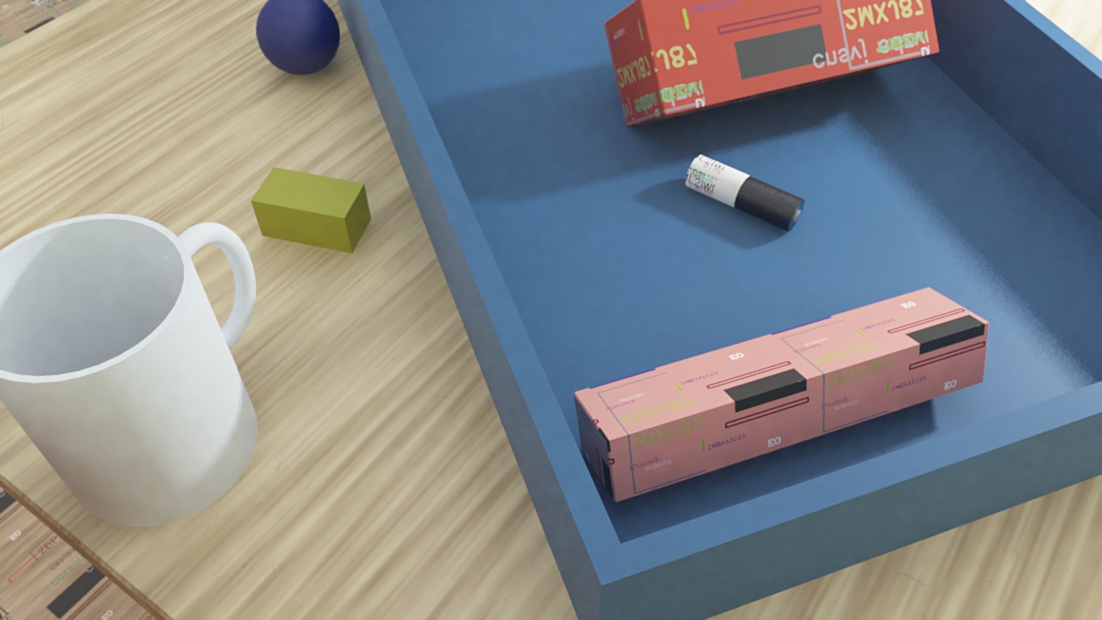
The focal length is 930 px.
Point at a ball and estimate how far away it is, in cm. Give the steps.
Position in the image: (297, 35)
Edges: (257, 37), (339, 37)
Apparent size = 339 - 257 = 82 px
Physical size: about 5.4 cm
Distance from the camera = focal length * physical size / apparent size = 930 * 5.4 / 82 = 61.2 cm
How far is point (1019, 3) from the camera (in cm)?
59.2
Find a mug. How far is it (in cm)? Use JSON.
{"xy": [146, 400], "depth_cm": 37.6}
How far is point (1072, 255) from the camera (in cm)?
54.8
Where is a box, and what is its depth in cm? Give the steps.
Position in the image: (777, 390)
Edges: (770, 334), (801, 440)
Apparent size = sqrt((801 - 770)^2 + (440 - 334)^2) = 110 px
Physical size: about 5.5 cm
Distance from the camera = focal length * physical size / apparent size = 930 * 5.5 / 110 = 46.5 cm
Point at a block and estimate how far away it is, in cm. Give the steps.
Position in the image: (312, 209)
Edges: (252, 198), (370, 220)
Apparent size = sqrt((370 - 252)^2 + (220 - 198)^2) = 120 px
Physical size: about 6.8 cm
Distance from the camera = focal length * physical size / apparent size = 930 * 6.8 / 120 = 52.7 cm
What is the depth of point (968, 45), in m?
0.634
